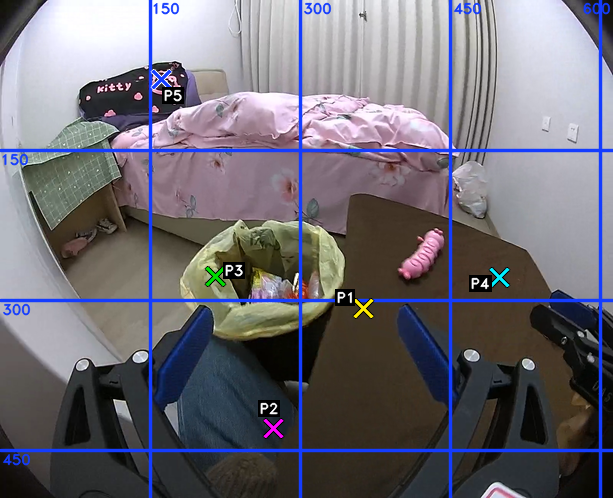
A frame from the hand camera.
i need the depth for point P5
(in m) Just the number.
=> 1.319
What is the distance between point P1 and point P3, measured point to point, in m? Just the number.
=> 0.220
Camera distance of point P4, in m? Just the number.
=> 0.346
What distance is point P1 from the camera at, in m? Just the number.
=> 0.279
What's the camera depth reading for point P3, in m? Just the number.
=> 0.339
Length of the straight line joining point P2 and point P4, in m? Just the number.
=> 0.472
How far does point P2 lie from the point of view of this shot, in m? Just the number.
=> 0.211
